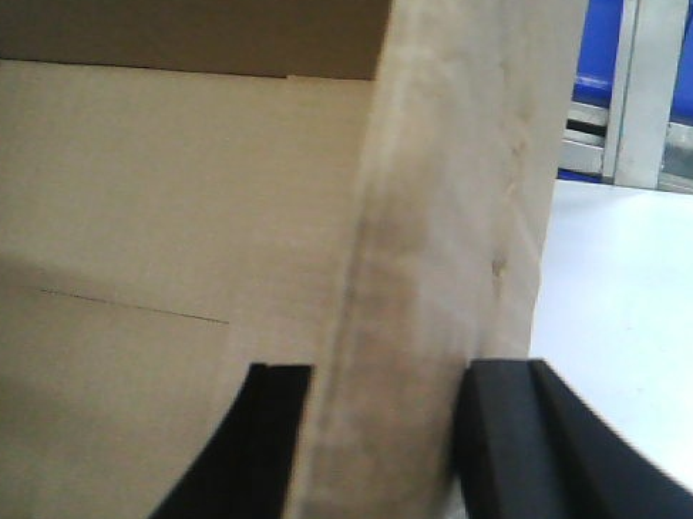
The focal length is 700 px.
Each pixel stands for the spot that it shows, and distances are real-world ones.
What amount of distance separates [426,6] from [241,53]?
277mm

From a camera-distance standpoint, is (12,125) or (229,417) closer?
(229,417)

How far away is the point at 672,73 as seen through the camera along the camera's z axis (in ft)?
2.211

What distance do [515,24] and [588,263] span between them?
0.646 metres

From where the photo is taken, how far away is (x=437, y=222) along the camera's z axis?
8.8 cm

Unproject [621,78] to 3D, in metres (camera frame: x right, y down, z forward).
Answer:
(0.277, -0.183, 0.697)

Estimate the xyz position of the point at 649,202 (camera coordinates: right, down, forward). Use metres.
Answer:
(0.347, -0.065, 0.795)

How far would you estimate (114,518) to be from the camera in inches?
13.74

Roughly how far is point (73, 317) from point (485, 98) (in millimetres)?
318

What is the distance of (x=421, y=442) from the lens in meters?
0.090

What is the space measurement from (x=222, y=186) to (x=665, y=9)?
0.491m

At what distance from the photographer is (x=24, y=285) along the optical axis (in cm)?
38.9

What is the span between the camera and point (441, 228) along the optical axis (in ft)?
0.298

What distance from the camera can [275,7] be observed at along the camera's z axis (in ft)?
0.969

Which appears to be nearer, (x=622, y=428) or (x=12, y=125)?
(x=12, y=125)

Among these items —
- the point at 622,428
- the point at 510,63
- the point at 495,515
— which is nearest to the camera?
the point at 495,515

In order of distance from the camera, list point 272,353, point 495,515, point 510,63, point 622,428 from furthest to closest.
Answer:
point 622,428 > point 272,353 > point 510,63 > point 495,515

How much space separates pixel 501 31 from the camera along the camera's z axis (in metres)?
0.111

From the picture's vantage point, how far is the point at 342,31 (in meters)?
0.304

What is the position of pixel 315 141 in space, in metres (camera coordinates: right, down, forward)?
(-0.016, -0.059, 0.354)

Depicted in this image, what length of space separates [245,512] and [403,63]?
5.3 centimetres
